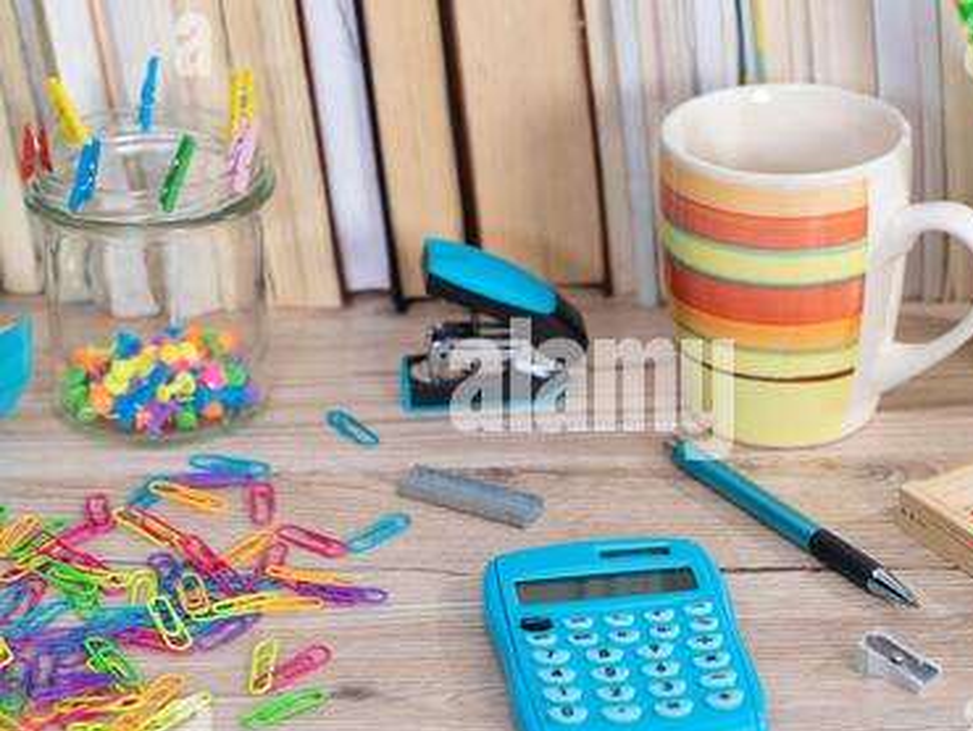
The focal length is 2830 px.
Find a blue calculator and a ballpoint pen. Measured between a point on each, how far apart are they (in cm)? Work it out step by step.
Blue calculator: at (624, 658), depth ≈ 77.3 cm
Ballpoint pen: at (792, 524), depth ≈ 83.3 cm
Gap across the image ≈ 6.1 cm
Depth gap = 83.3 - 77.3 = 6.0 cm
Distance = √(gap across the image² + depth gap²) = √(6.1² + 6.0²) = 8.6 cm
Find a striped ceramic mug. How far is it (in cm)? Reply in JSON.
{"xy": [800, 259], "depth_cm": 83.8}
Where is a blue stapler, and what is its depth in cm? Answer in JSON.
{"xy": [493, 337], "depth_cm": 91.3}
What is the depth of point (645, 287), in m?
0.966
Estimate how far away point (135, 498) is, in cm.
86.8
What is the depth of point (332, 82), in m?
0.939
